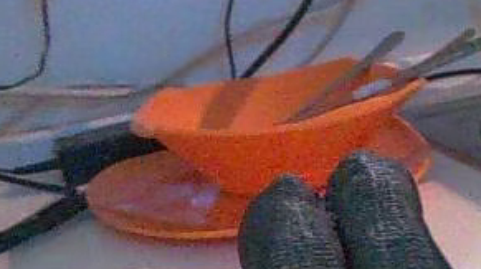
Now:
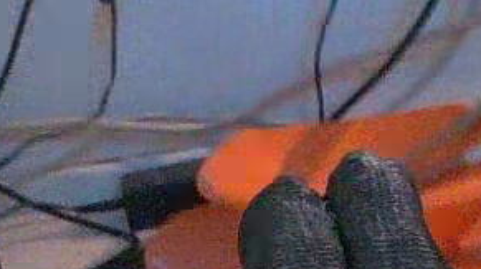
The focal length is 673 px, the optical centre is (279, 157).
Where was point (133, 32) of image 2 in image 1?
[58, 7]
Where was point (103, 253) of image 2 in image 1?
[46, 201]
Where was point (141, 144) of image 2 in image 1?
[70, 109]
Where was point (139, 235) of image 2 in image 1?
[76, 187]
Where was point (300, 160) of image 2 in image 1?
[218, 110]
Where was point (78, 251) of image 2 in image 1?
[21, 204]
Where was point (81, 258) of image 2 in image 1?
[25, 209]
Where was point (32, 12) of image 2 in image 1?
out of view
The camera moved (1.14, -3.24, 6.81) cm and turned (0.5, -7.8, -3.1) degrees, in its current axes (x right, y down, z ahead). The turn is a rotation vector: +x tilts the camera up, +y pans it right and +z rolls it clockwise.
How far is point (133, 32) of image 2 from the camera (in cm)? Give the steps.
Match in image 1: (58, 7)
Lens distortion: small
Corrected for the turn = (58, 7) rotated by (-0.5, 7.8, 3.1) degrees = (164, 9)
Parallax in x = 164 - 133 = 31 px
Pixels from centre = 164 - 279 = -115 px
Depth = (focal length × move right - pixels from centre × move ahead) / parallax = (673 × 1.14 - (-115) × 6.81) / 31 = (767.22 - (-783.15)) / 31 = 1550.37 / 31 = 50.0 cm
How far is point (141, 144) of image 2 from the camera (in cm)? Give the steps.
Match in image 1: (70, 109)
Lens distortion: small
Corrected for the turn = (70, 109) rotated by (-0.5, 7.8, 3.1) degrees = (170, 108)
Parallax in y = 108 - 144 = -36 px
Pixels from centre = 108 - 157 = -49 px
Depth = (focal length × move down - pixels from centre × move ahead) / parallax = (673 × (-3.24) - (-49) × 6.81) / (-36) = (-2180.52 - (-333.69)) / (-36) = -1846.83 / (-36) = 51.3 cm
